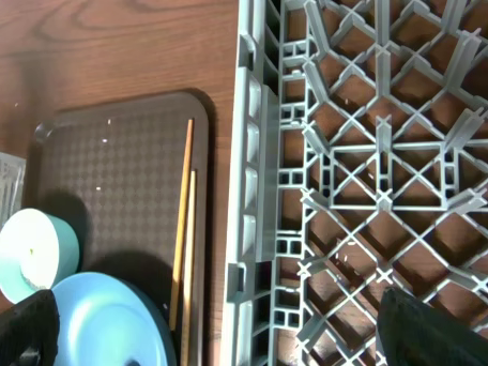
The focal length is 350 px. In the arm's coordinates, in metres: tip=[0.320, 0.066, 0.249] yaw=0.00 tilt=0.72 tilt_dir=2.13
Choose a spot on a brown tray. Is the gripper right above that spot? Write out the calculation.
Brown tray: pixel (107, 150)
Where the gripper would land: (336, 271)
Offset right in the picture ≈ -0.284 m
Offset up in the picture ≈ 0.148 m
Picture right, in the arm's axes = (cos(yaw), sin(yaw)) = (cos(0.00), sin(0.00)) = (1.000, 0.000)
Picture up, in the arm's axes = (-sin(yaw), cos(yaw)) = (0.000, 1.000)
Move = offset right * picture right + offset up * picture up = -0.284 * (1.000, 0.000) + 0.148 * (0.000, 1.000) = (-0.284, 0.148) m
New position = tip + move = (0.320, 0.066) + (-0.284, 0.148) = (0.036, 0.214) m
Length of the move = sqrt((-0.284)^2 + 0.148^2) = 0.320 m
Lined up (within 0.02 m)? 0.320 >= 0.02, so no
